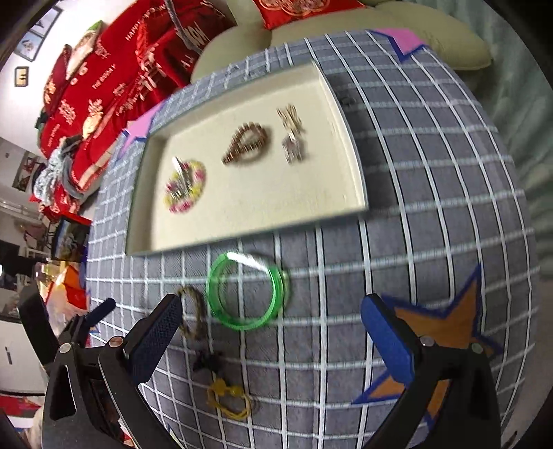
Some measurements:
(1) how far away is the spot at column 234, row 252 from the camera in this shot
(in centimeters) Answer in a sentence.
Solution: The z-distance from the camera to the spot at column 234, row 252 is 21.0 centimeters.
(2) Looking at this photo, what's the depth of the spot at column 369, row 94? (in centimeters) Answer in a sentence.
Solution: The distance from the camera to the spot at column 369, row 94 is 19.4 centimeters.
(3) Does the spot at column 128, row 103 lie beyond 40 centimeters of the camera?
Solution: yes
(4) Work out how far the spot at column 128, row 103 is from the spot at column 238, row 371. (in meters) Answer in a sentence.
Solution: A straight line from the spot at column 128, row 103 to the spot at column 238, row 371 would be 1.177 meters long.
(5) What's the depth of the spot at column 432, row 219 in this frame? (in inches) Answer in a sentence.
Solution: From the lens, the spot at column 432, row 219 is about 5.8 inches away.
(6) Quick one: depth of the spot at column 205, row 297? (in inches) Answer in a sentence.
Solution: Measured from the camera, the spot at column 205, row 297 is 8.4 inches away.
